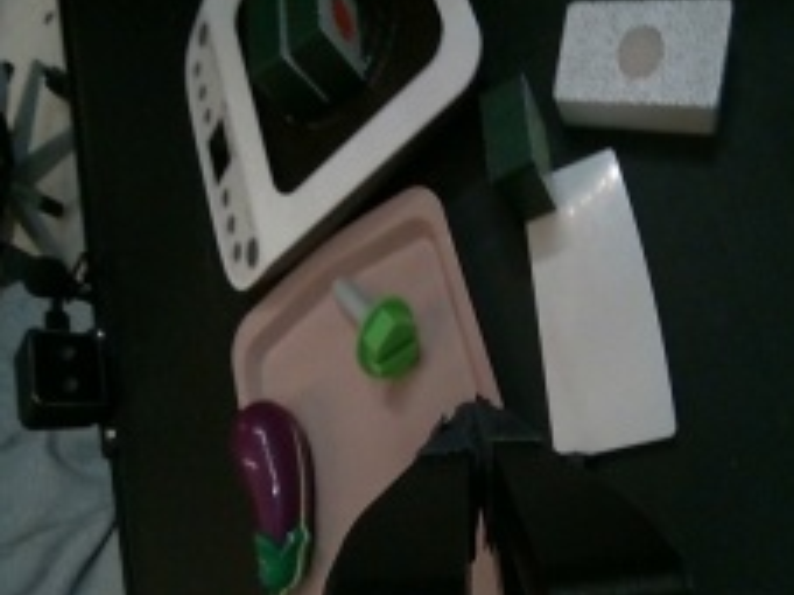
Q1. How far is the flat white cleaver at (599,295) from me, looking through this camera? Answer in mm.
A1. roughly 255 millimetres

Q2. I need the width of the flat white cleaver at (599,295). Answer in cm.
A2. roughly 5.2 centimetres

